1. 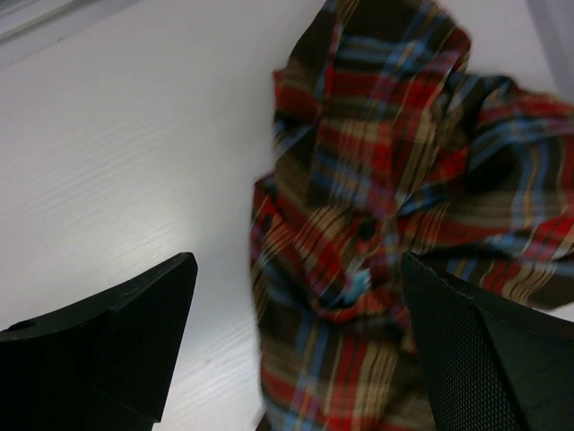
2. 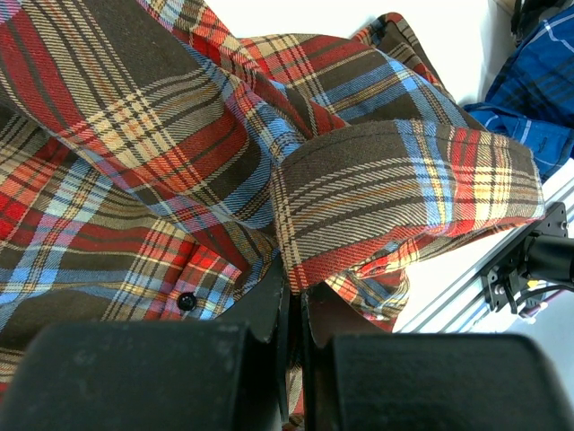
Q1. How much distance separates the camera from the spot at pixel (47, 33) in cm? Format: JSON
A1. {"answer_cm": 12.7}

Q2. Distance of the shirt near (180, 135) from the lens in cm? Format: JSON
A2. {"answer_cm": 13.8}

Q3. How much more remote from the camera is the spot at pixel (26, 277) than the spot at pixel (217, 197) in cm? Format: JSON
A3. {"answer_cm": 3.3}

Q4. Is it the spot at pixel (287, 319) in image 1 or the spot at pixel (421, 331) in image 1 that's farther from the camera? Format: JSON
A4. {"answer": "spot at pixel (287, 319) in image 1"}

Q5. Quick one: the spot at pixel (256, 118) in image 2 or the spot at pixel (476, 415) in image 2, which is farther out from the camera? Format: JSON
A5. {"answer": "spot at pixel (256, 118) in image 2"}

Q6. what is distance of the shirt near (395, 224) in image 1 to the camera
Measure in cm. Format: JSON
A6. {"answer_cm": 26.5}

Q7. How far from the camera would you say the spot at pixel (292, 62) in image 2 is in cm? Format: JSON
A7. {"answer_cm": 22.0}

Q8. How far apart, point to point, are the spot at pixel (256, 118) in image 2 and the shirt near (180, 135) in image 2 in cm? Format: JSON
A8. {"answer_cm": 3.1}

